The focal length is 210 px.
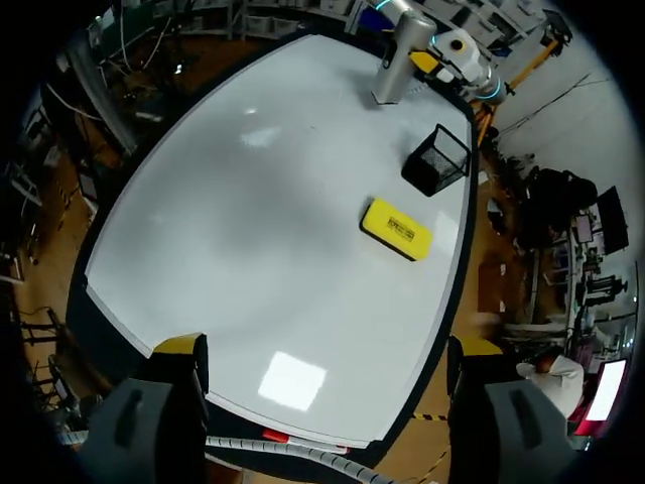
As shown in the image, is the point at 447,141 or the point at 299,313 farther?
the point at 447,141

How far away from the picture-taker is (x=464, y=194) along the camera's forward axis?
0.38 meters

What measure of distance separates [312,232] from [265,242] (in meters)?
0.07

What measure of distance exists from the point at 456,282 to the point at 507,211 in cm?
215.5

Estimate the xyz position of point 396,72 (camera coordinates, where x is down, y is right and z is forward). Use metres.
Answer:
(-0.264, 0.104, 0.228)

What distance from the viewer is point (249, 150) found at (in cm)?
29.4

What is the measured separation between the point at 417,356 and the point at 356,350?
0.360 ft

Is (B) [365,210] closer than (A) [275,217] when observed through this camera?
No

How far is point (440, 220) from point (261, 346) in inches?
14.00

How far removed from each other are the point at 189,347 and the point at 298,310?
0.648 feet

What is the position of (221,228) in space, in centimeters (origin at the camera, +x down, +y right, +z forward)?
(-2.5, -14.4, 26.2)

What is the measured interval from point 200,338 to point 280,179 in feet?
0.84

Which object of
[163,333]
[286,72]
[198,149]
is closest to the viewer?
[163,333]

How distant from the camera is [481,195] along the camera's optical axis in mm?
1541

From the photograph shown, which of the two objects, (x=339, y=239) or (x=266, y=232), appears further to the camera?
(x=339, y=239)

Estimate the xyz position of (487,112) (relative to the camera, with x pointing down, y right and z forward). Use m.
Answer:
(-1.060, 1.260, 1.061)

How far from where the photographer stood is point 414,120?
39.7 centimetres

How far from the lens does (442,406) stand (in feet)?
3.48

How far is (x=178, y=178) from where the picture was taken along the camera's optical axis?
25.9 centimetres

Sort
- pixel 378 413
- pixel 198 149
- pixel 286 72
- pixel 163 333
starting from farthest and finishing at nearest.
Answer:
pixel 286 72, pixel 198 149, pixel 378 413, pixel 163 333

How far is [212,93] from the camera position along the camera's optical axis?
30.3 centimetres

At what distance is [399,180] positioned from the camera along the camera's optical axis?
343mm

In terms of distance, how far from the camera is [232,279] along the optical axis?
25.2 centimetres
